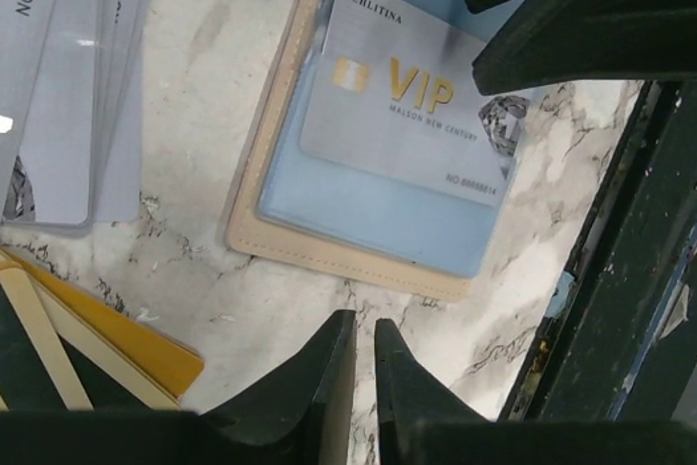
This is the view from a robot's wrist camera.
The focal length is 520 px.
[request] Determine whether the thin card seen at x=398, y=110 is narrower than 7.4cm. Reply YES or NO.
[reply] YES.
